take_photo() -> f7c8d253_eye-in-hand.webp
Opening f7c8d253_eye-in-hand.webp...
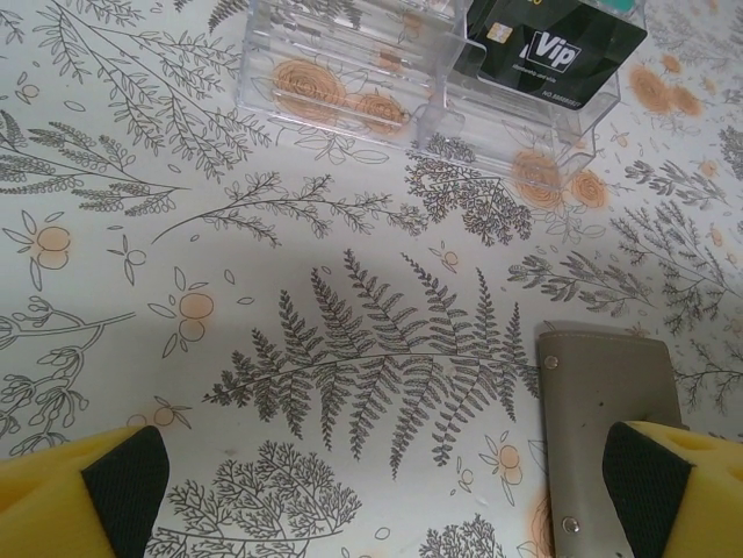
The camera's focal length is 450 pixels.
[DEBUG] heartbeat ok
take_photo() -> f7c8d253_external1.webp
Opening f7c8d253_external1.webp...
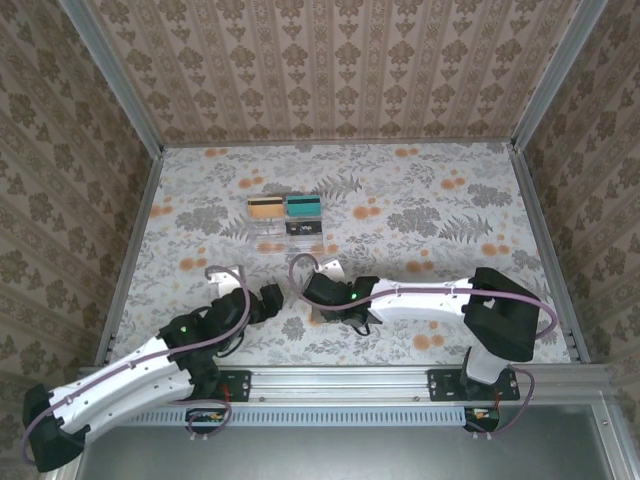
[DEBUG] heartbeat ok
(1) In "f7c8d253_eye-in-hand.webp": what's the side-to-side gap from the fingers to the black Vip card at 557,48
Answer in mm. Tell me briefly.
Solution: Looks like 95 mm right.
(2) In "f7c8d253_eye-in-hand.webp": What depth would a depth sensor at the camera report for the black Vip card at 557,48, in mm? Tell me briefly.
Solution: About 239 mm.
